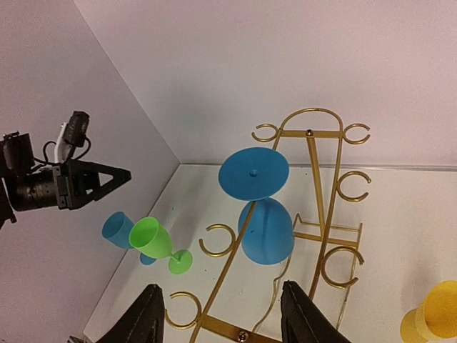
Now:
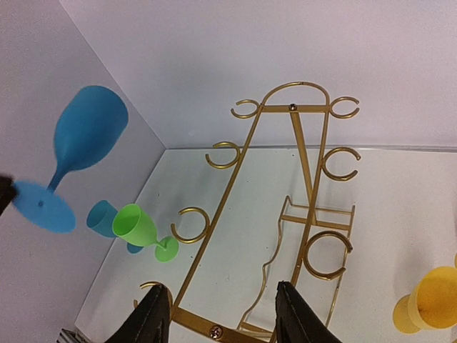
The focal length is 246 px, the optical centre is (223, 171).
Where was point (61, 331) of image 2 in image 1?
[69, 338]
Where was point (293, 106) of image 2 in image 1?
[309, 132]
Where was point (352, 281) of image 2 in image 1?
[360, 296]
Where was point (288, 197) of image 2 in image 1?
[298, 215]
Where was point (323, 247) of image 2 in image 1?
[333, 263]
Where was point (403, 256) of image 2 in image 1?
[410, 272]
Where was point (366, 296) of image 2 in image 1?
[374, 310]
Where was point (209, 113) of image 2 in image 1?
[225, 130]
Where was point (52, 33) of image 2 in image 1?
[73, 46]
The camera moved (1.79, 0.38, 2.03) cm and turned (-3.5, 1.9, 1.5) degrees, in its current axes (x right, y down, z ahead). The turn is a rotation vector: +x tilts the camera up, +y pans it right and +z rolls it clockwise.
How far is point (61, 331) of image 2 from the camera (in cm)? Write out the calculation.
In image 1: (69, 338)
Lens distortion: too large to triangulate
Depth ≈ 51.8 cm
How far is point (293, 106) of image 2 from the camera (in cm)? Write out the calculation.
In image 1: (309, 132)
Lens distortion: too large to triangulate
Depth ≈ 25.4 cm
